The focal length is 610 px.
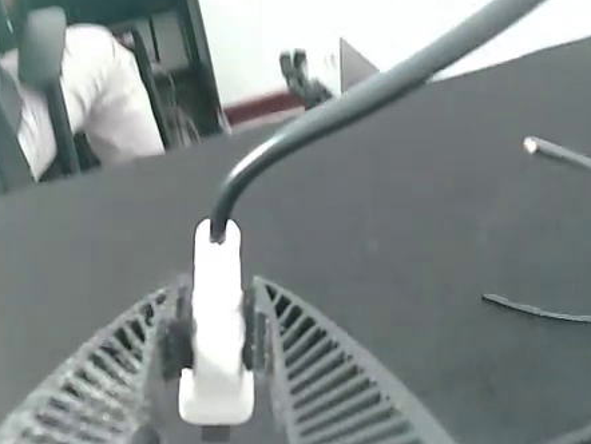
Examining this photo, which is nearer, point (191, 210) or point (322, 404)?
point (322, 404)

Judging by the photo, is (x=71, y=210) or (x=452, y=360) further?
(x=71, y=210)

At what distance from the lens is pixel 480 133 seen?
1.374 ft

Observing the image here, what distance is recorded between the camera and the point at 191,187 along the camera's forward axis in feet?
1.37

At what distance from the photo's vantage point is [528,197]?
362 millimetres

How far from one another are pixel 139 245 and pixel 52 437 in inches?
11.84

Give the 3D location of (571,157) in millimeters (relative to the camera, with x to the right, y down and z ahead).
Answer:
(168, -40, 384)

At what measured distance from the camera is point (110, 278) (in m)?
0.36

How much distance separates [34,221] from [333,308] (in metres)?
0.23

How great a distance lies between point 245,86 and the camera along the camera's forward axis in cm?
157.3

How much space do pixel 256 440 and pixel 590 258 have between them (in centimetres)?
19.1

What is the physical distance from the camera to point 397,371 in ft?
0.94

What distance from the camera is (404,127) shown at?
436mm

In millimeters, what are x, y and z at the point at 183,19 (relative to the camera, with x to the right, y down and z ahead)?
(-268, -487, 1440)

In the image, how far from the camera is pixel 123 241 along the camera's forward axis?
384 mm

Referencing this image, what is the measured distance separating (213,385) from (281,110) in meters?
1.53

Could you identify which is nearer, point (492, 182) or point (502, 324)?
point (502, 324)

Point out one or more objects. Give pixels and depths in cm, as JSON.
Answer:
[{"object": "small white plug", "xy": [218, 355], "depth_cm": 12.7}]
